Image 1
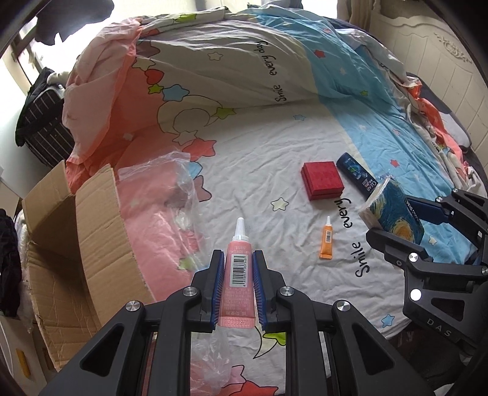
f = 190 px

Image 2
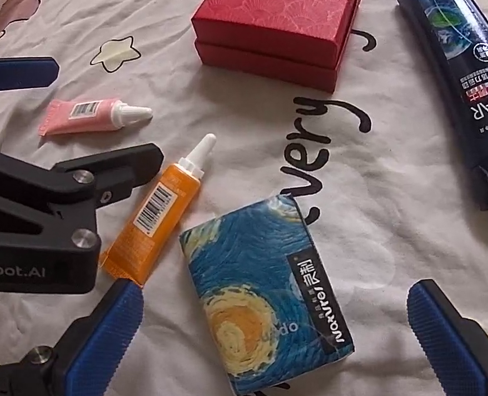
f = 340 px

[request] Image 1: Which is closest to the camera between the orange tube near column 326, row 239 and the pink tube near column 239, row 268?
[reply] Looks like the pink tube.
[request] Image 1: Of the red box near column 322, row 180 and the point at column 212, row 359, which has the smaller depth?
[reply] Pretty sure it's the point at column 212, row 359.
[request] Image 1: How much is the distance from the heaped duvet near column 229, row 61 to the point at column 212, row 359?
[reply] It comes to 60.2 centimetres.
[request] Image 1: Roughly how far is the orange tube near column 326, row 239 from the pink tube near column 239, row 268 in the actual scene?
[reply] Around 24.2 centimetres.
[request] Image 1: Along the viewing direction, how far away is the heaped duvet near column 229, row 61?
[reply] I'd estimate 36.2 centimetres.
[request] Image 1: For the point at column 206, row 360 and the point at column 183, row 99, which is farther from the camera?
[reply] The more distant is the point at column 183, row 99.
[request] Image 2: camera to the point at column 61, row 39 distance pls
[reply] It's about 19.9 centimetres away.
